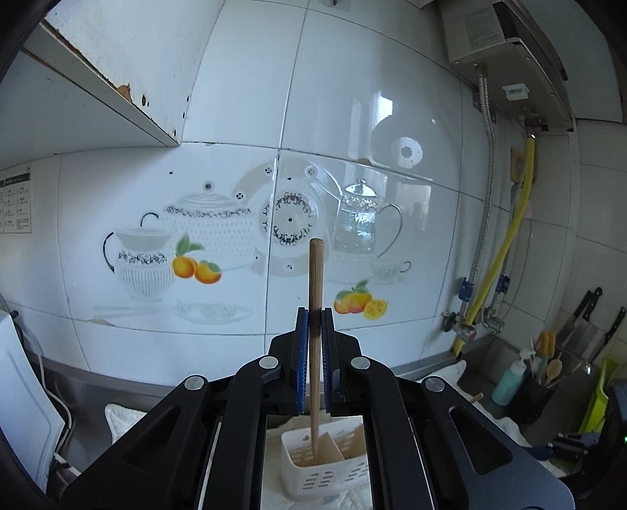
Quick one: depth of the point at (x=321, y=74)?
roughly 262 mm

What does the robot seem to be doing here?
It seems to be putting a wooden stick into a white basket, or taking it out.

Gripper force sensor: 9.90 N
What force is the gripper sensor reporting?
9.90 N

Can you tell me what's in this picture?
A black two-jawed gripper holds a thin wooden stick at a kitchen counter, facing white wall tiles decorated with dishes and fruit, with a yellow hose, a soap bottle and knives off to the right.

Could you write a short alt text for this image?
A black gripper holds a wooden stick upright over a white divided basket in a tiled kitchen.

